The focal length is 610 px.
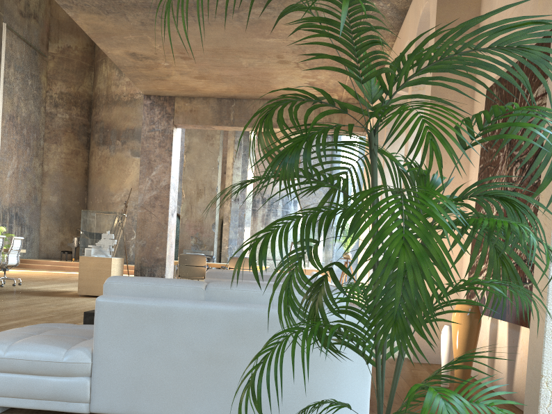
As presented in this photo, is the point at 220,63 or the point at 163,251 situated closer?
the point at 220,63

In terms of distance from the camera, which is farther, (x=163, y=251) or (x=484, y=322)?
(x=163, y=251)

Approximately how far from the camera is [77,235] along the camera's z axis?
26.7 metres

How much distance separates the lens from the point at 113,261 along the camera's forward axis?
35.5 ft

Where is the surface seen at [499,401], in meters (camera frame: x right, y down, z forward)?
(0.74, 0.64, 1.98)

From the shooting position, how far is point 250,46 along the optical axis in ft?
29.4

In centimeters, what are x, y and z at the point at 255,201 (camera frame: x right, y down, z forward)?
(-84, -20, 2517)

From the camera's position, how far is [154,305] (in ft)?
9.49

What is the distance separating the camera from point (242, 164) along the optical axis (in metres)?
19.8

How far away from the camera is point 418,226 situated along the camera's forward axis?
154 centimetres

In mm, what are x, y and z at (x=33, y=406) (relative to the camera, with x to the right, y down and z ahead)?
(-1193, 975, 2880)

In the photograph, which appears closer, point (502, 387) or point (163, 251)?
point (502, 387)

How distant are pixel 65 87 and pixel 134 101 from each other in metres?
3.35

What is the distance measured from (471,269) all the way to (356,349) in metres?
3.06

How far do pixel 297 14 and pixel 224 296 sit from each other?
18.2 feet

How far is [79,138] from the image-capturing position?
88.6 feet

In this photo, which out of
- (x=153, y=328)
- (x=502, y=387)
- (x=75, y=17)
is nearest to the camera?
(x=153, y=328)

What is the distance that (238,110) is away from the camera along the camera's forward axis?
38.7 ft

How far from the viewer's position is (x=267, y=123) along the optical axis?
216 centimetres

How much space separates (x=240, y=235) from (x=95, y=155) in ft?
32.7

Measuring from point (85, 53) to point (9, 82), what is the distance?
5171 millimetres

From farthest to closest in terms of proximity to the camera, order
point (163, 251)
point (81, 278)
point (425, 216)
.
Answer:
point (163, 251)
point (81, 278)
point (425, 216)

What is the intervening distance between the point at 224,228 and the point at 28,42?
12.4 meters
